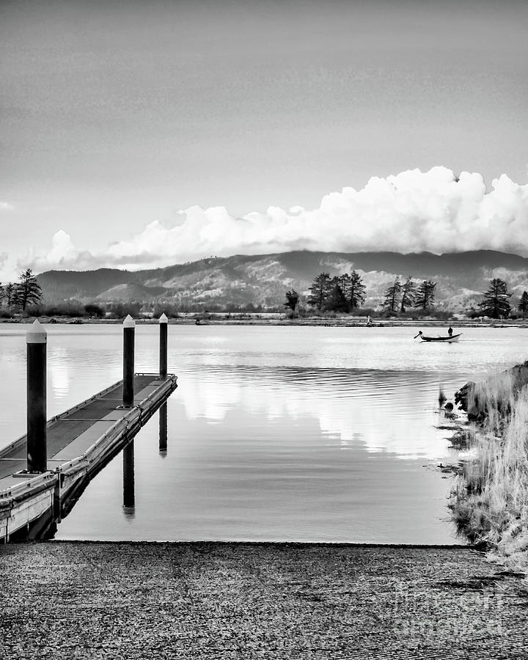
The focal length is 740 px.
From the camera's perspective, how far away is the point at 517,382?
19453 millimetres

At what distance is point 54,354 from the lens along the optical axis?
41.9m

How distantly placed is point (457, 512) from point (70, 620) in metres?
5.70

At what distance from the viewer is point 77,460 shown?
1033cm

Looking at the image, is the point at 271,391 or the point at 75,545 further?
the point at 271,391

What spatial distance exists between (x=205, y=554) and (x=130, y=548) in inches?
26.5

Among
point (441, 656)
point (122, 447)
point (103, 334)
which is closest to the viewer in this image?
point (441, 656)

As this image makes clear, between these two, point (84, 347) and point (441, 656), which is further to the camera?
point (84, 347)

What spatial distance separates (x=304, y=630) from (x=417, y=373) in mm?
28617

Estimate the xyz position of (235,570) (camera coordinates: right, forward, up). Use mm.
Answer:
(-230, 5902, -1904)

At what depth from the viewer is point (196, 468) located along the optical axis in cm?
1241

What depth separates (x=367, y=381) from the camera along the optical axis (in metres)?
28.3

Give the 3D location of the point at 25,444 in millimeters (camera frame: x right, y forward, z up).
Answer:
(-3684, 11492, -1760)

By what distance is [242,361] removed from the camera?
126ft

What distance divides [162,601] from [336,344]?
2102 inches

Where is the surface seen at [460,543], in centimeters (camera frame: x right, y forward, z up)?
(211, 801, -229)

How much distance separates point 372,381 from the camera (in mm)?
28312

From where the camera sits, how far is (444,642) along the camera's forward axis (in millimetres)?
4527

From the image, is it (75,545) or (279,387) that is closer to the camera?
(75,545)

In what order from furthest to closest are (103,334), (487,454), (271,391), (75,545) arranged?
(103,334), (271,391), (487,454), (75,545)

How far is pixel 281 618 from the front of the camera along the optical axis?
4.84 meters

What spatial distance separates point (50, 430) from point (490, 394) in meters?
10.6

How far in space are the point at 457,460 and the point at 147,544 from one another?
7.80 metres
